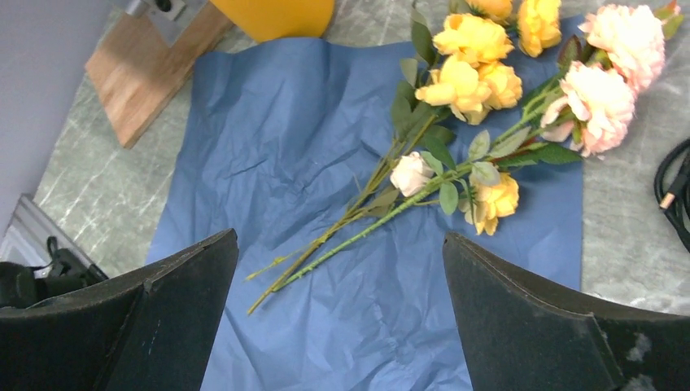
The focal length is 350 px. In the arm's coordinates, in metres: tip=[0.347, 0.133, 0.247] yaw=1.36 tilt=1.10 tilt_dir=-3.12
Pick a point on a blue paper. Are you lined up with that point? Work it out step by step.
Blue paper: at (290, 130)
Spot straight below the gripper: (443, 249)
Offset right in the image ~ -0.168 m
Offset up in the image ~ 0.141 m
Image right, in the arm's axes = (cos(yaw), sin(yaw)) = (cos(1.36), sin(1.36)) = (0.209, 0.978)
Image up, in the arm's axes = (-sin(yaw), cos(yaw)) = (-0.978, 0.209)
Move = offset right * image right + offset up * image up = -0.168 * (0.209, 0.978) + 0.141 * (-0.978, 0.209) = (-0.173, -0.135) m
Target = tip + move = (0.347, 0.133) + (-0.173, -0.135) = (0.174, -0.002) m
Distance to move = sqrt((-0.173)**2 + (-0.135)**2) = 0.219 m
Lined up (within 0.02 m)? 0.219 >= 0.02, so no
